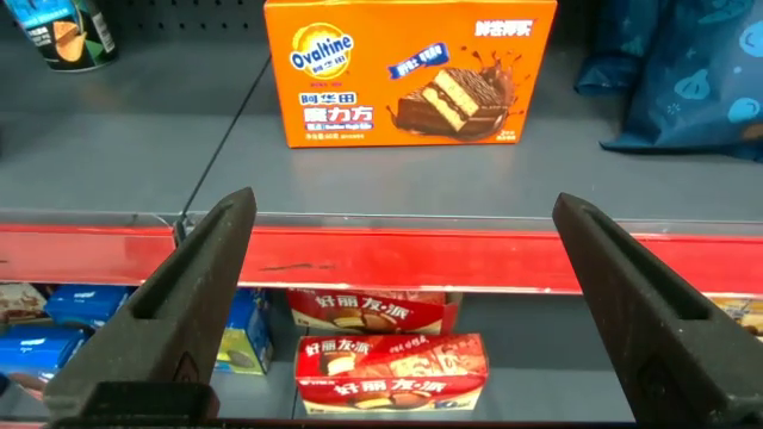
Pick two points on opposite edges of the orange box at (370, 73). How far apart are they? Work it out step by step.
Real size ≈ 17.0 cm
Opposite edges: (275, 73), (537, 73)
Size in the image = 537 − 275 = 262 px
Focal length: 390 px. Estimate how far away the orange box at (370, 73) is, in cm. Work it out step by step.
Depth = focal length × real size ÷ size in the image = 390 × 17.0 ÷ 262 = 25.3 cm
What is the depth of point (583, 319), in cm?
62.4
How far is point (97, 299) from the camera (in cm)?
51.6
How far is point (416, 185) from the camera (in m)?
0.256
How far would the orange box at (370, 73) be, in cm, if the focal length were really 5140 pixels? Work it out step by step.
Depth = focal length × real size ÷ size in the image = 5140 × 17.0 ÷ 262 = 333.5 cm
